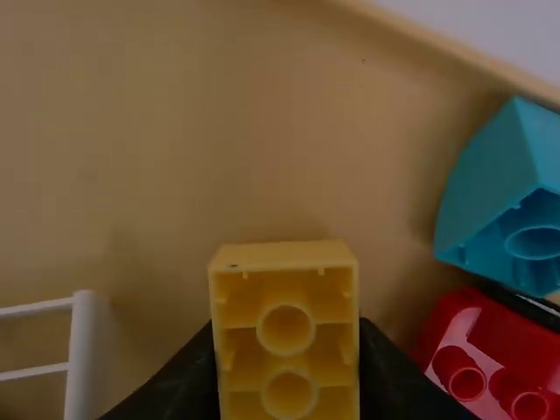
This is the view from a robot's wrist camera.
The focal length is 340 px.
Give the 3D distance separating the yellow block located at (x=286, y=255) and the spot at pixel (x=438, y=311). Approximately 0.050 m.
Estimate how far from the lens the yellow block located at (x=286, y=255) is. Approximately 0.080 m.
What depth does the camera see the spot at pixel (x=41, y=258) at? Approximately 0.097 m.
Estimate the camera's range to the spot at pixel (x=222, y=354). Approximately 0.076 m.
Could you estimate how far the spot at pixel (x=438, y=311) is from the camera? Approximately 0.097 m.
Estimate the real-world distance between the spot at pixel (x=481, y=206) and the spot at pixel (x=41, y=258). Approximately 0.118 m.
